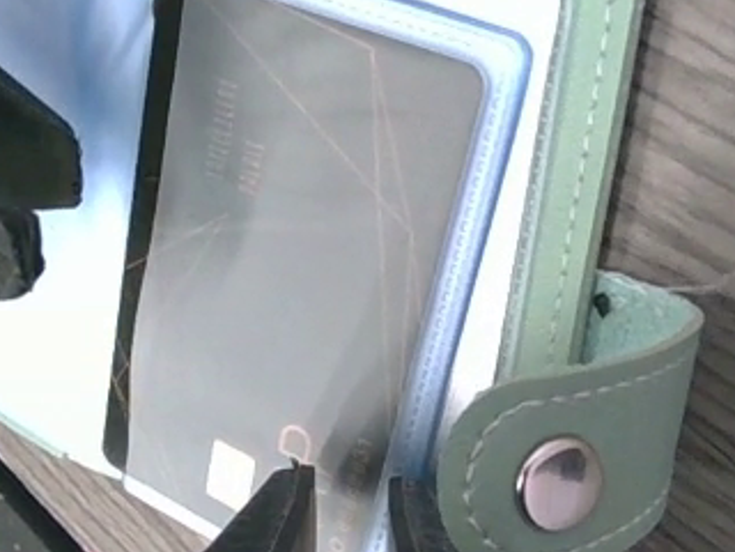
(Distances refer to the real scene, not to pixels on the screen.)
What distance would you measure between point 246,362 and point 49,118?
0.159ft

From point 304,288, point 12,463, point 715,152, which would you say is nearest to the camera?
point 715,152

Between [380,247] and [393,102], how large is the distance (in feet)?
0.065

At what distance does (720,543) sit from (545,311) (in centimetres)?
3.7

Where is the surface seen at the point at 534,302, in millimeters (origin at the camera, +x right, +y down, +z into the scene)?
(22, 4, 129)

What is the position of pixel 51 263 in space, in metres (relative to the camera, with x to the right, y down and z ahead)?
(-0.058, -0.002, 0.182)

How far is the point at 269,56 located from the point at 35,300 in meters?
0.071

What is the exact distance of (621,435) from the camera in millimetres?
113

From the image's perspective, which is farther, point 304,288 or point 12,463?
point 12,463

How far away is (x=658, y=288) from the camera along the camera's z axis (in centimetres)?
12.4

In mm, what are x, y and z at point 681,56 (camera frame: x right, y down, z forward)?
(37, -25, 119)

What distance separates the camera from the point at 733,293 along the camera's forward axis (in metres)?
0.119

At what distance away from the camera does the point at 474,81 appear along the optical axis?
5.11 inches

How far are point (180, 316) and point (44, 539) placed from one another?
8.7cm

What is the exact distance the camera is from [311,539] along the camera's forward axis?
142 millimetres

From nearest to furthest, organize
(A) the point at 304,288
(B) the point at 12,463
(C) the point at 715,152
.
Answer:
(C) the point at 715,152, (A) the point at 304,288, (B) the point at 12,463

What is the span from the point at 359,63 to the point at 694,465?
69 millimetres

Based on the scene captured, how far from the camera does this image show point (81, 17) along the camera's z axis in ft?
0.566

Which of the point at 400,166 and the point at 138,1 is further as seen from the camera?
the point at 138,1

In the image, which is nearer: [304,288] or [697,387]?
[697,387]

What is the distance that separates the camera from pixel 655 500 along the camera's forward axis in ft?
0.391

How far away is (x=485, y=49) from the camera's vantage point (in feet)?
0.421

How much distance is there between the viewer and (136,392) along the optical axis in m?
0.172
